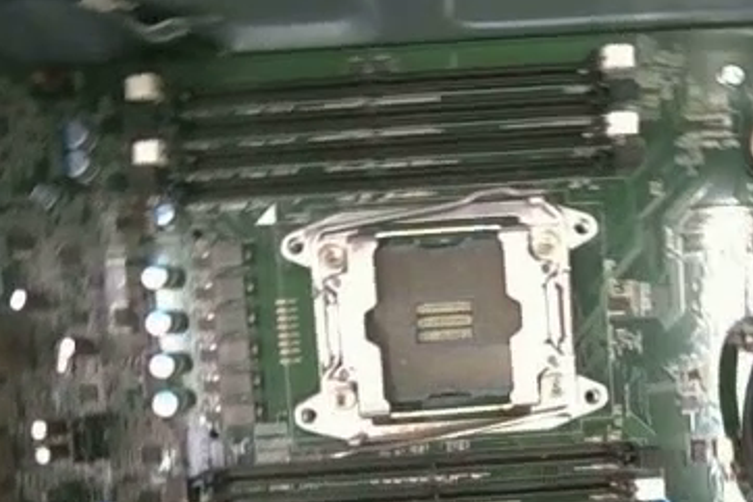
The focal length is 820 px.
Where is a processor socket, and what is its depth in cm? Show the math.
Location: (442, 303)
Opposite edges: (317, 327), (571, 310)
Apparent size = √((571 - 317)² + (327 - 310)²) = 255 px
Real size ≈ 8.3 cm
Depth = focal length · real size / apparent size = 820 · 8.3 / 255 = 26.7 cm
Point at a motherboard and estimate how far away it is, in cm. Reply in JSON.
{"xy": [331, 407], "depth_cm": 26.9}
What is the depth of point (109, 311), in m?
0.271
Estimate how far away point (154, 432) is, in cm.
27.4
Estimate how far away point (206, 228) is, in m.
0.270
